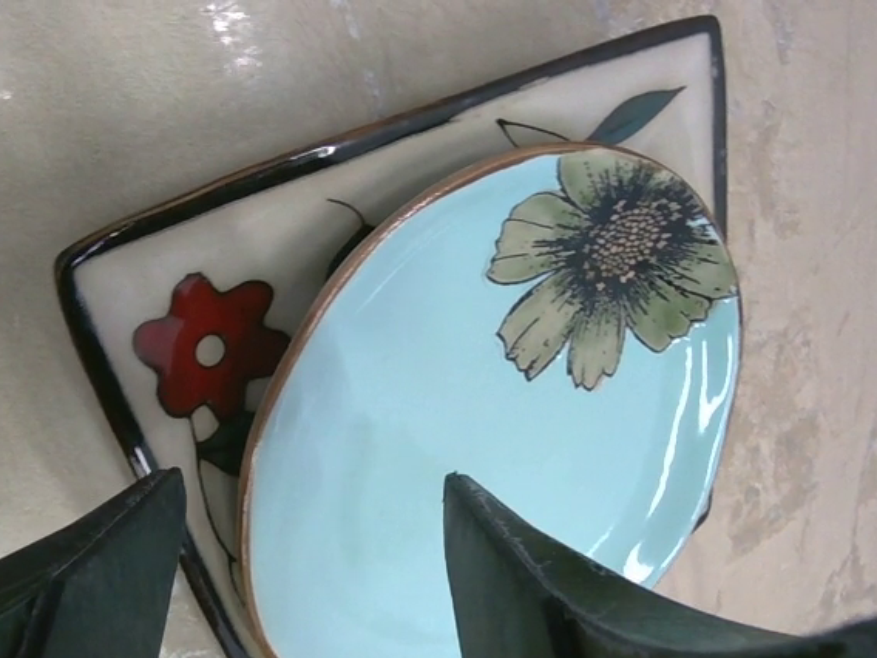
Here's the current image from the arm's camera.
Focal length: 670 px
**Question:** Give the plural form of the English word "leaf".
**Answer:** The plural of "leaf" is "leaves".

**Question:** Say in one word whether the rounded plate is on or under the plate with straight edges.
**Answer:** On

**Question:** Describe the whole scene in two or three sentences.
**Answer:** Two glazed, flower-decorated plates are stacked on a mottled beige surface, with a light blue rounded one resting on a cream, dark-rimmed angular one. Two dark gripper fingers reach in from the bottom of the view.

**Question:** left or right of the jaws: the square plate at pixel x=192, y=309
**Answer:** left

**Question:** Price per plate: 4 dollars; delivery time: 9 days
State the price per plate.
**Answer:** The price per plate is 4 dollars.

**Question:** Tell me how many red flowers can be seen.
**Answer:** There is one red flower in view.

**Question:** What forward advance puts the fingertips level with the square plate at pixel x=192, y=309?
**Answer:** 38 mm

